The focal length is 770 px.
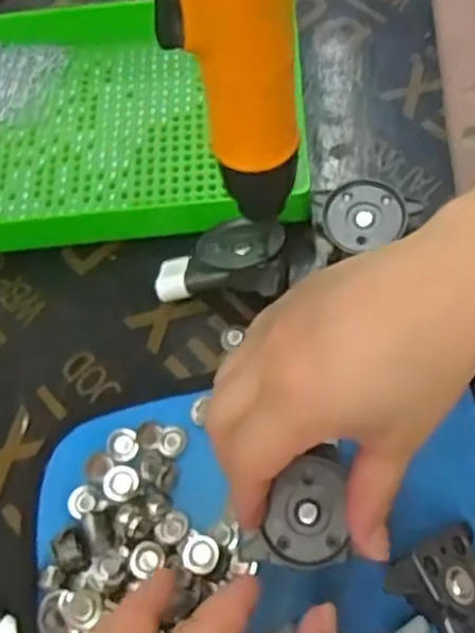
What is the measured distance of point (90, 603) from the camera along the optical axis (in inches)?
13.54

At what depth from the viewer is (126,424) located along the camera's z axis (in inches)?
14.92

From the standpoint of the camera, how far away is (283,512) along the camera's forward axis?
331 millimetres

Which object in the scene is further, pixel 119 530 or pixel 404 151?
pixel 404 151

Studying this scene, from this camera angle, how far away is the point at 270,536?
1.078ft

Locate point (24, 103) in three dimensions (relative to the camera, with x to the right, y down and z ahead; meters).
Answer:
(-0.125, -0.126, 0.454)

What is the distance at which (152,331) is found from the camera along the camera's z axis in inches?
15.86

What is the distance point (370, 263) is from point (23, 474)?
19.9cm

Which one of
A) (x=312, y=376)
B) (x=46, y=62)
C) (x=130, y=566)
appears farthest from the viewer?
(x=46, y=62)

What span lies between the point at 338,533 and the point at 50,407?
157mm

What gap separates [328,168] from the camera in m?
0.427

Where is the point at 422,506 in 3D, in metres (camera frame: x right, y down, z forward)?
(0.082, 0.083, 0.345)

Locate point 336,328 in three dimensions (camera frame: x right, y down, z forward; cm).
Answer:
(3.5, 0.4, 27.4)

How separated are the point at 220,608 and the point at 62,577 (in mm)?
117

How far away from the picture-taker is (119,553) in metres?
0.349

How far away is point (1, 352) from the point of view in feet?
1.359

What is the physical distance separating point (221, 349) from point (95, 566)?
0.363 ft

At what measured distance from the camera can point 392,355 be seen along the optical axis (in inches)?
10.49

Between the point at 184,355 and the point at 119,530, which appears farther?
the point at 184,355

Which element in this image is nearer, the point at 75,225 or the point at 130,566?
the point at 130,566

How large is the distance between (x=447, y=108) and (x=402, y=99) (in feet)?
0.093

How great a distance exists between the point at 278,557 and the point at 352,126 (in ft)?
0.776

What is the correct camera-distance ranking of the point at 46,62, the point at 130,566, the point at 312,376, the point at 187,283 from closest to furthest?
the point at 312,376 → the point at 130,566 → the point at 187,283 → the point at 46,62
